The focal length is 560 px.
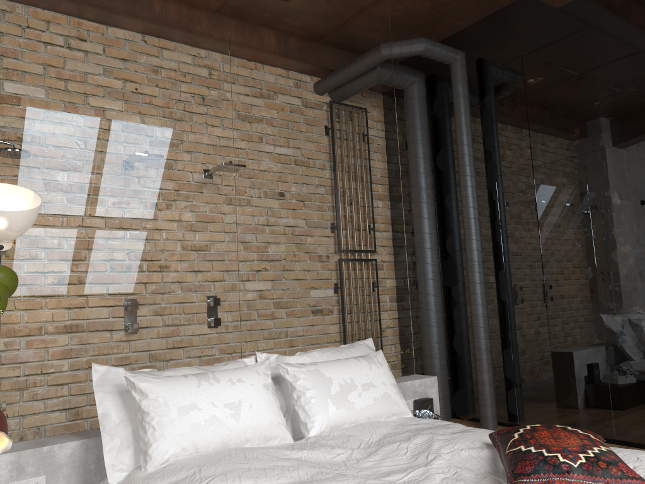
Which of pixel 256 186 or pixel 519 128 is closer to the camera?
pixel 256 186

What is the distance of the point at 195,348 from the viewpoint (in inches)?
121

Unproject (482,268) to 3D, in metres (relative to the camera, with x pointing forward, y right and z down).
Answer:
(4.46, 1.28, 0.21)

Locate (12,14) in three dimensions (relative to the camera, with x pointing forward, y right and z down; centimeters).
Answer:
(272, -151, -111)

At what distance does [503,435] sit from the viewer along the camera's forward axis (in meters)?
2.16

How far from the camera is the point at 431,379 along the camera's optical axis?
3847mm

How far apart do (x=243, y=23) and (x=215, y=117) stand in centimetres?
69

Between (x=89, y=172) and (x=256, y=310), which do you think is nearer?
(x=89, y=172)

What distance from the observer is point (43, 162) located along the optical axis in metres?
2.72

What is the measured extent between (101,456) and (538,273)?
3251 millimetres

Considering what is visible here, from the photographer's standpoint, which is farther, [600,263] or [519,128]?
[519,128]

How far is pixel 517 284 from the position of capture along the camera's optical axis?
4.41 m

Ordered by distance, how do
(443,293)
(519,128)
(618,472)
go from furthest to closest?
(443,293), (519,128), (618,472)

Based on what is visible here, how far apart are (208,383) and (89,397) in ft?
2.15

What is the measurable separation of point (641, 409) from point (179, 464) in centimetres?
302

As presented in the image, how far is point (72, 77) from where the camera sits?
2853mm

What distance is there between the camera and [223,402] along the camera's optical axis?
2490 mm

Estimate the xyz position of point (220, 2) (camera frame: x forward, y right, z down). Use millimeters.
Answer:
(3442, -627, -1477)

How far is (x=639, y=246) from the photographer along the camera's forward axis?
3687 mm

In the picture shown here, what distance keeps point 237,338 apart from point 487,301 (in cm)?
233

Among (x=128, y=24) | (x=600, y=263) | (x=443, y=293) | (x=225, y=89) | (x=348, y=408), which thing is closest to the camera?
(x=348, y=408)

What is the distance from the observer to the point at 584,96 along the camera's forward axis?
4011 mm

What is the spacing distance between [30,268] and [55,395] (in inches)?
23.9
